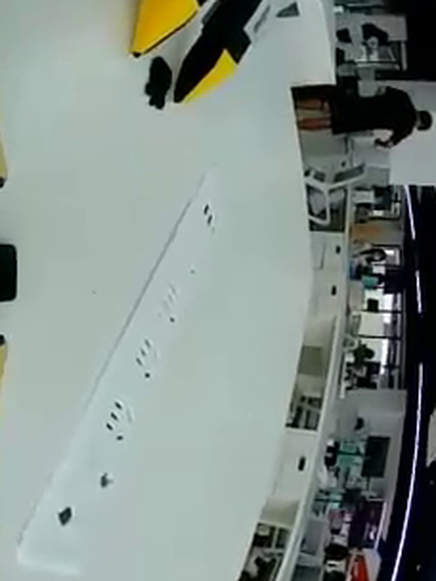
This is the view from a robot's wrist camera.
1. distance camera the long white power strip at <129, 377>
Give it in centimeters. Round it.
Depth: 21 centimetres.
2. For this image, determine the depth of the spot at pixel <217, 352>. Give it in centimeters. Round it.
Estimated at 34 centimetres.
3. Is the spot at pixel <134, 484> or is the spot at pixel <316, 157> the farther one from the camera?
It's the spot at pixel <316, 157>.
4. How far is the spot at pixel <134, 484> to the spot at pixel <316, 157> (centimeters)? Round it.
approx 379 centimetres
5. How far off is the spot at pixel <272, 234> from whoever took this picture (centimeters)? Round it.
Looks like 51 centimetres.
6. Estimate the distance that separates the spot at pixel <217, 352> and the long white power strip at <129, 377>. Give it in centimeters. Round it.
Close to 14 centimetres.
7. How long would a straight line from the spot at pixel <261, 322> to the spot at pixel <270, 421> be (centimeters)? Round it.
That's roughly 20 centimetres.
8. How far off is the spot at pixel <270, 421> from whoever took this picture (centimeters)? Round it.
The spot at pixel <270, 421> sits about 59 centimetres away.
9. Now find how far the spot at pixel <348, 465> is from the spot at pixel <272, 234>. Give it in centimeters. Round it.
Somewhere around 405 centimetres.
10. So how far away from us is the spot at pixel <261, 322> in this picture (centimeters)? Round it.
48 centimetres or so.
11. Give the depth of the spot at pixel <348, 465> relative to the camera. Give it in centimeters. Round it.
That's 382 centimetres.
